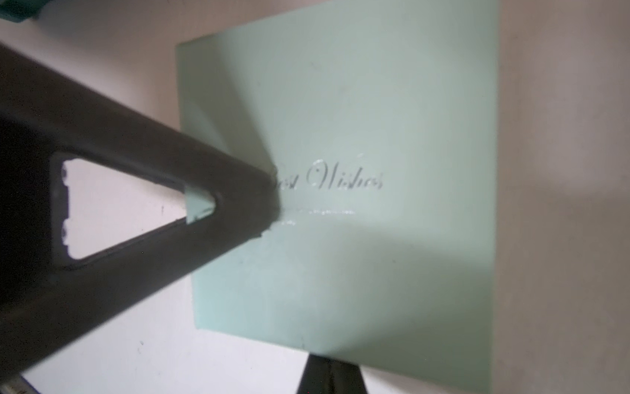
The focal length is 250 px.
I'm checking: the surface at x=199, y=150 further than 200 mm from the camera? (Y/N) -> N
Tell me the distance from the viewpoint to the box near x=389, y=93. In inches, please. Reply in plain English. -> The box near x=389, y=93 appears at a camera distance of 2.7 in.
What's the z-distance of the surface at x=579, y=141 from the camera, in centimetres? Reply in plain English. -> Along the camera's viewing axis, the surface at x=579, y=141 is 7.1 cm out.
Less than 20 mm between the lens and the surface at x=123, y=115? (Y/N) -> N
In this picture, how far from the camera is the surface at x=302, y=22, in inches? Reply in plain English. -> Seen from the camera, the surface at x=302, y=22 lies at a depth of 3.0 in.
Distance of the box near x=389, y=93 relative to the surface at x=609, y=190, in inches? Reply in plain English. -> The estimated distance from the box near x=389, y=93 to the surface at x=609, y=190 is 2.7 in.
